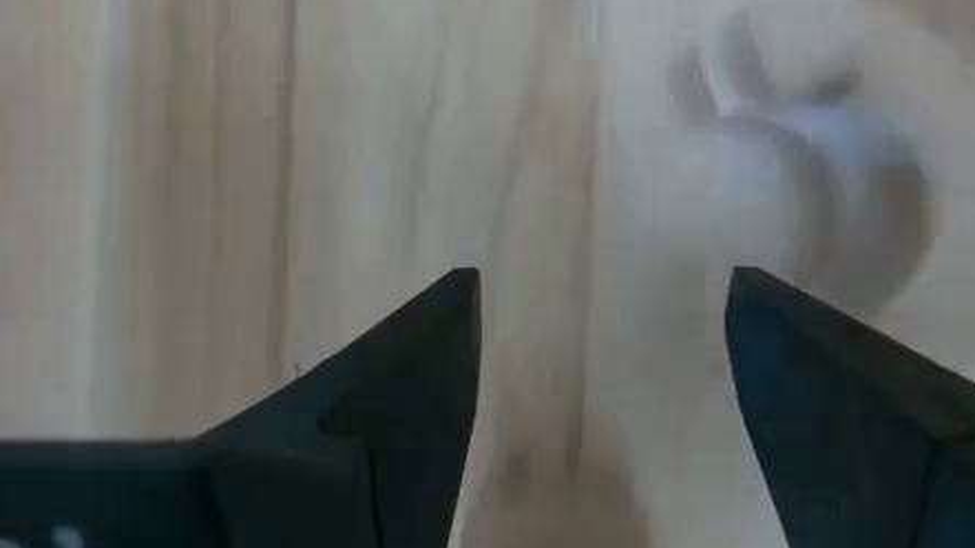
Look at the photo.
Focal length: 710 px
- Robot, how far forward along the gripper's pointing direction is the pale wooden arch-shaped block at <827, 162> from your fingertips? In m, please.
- 0.033m from the fingertips.
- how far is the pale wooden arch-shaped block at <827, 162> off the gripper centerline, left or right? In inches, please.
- Around 1.8in to the right.
